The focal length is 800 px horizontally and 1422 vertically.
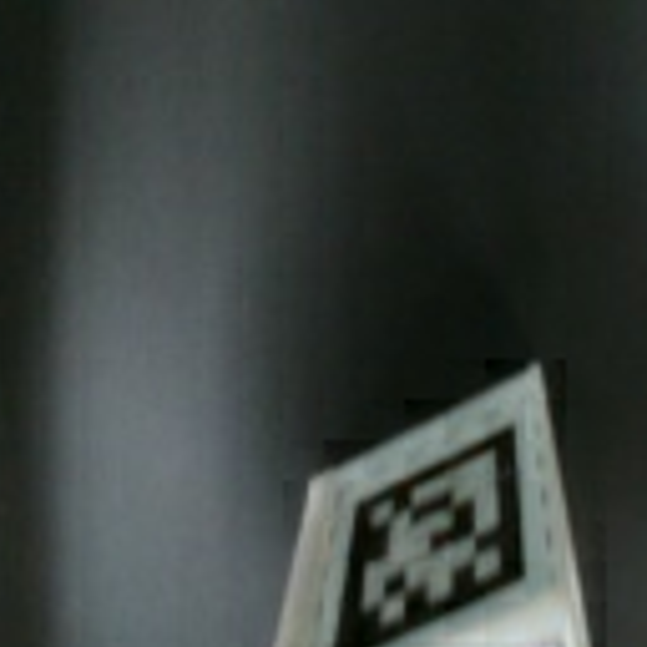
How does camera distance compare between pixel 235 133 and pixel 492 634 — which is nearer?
pixel 492 634

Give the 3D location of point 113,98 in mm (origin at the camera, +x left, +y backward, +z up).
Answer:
(25, -99, 15)

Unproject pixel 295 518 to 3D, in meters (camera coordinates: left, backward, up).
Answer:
(0.004, -0.106, -0.014)

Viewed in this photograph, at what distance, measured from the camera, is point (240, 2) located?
3.69 inches

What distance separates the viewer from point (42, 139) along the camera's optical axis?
10.1cm

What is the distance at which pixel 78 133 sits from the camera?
0.100 m

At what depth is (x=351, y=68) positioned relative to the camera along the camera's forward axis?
0.305 ft

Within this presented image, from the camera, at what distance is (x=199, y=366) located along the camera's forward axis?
0.104 meters

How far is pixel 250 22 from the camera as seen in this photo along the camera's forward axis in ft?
0.308

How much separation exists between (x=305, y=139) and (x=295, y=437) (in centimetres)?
2.2

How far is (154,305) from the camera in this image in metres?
0.103

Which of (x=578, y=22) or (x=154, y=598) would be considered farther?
(x=154, y=598)

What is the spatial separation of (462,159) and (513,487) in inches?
0.91

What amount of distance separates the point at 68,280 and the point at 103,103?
0.014 m

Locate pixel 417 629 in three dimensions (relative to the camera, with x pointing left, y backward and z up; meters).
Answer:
(-0.009, -0.075, -0.017)

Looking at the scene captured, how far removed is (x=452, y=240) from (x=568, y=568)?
2.9cm

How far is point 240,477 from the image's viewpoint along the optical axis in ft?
0.348

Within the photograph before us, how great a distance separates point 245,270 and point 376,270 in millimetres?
16

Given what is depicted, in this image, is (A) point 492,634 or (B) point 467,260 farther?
(B) point 467,260

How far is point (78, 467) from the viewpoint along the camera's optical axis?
11.0cm
